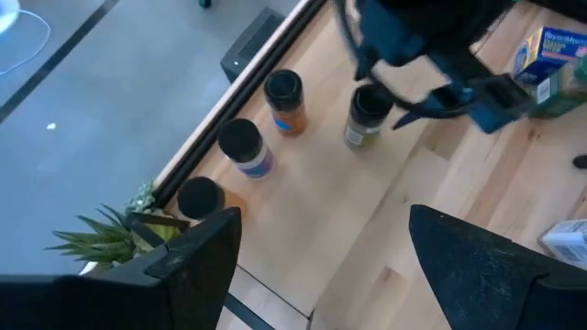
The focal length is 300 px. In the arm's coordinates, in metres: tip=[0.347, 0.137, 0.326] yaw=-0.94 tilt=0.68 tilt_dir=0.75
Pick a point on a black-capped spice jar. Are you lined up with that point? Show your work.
Black-capped spice jar: at (282, 87)
Where the gripper would land if lowered vertically: (325, 253)
Gap right in the image ≈ -0.042 m
Gap up in the image ≈ 0.171 m
Image right, in the arm's axes = (cos(yaw), sin(yaw)) = (cos(-0.94), sin(-0.94)) = (0.590, -0.808)
Image up, in the arm's axes = (-sin(yaw), cos(yaw)) = (0.808, 0.590)
Move = gap right · image right + gap up · image up = -0.042 · (0.590, -0.808) + 0.171 · (0.808, 0.590) = (0.113, 0.135) m
Target = tip + move = (0.347, 0.137) + (0.113, 0.135) = (0.460, 0.272) m
Distance to move = √(0.113² + 0.135²) = 0.176 m
Lined up (within 0.02 m)? 0.176 ≥ 0.02, so no
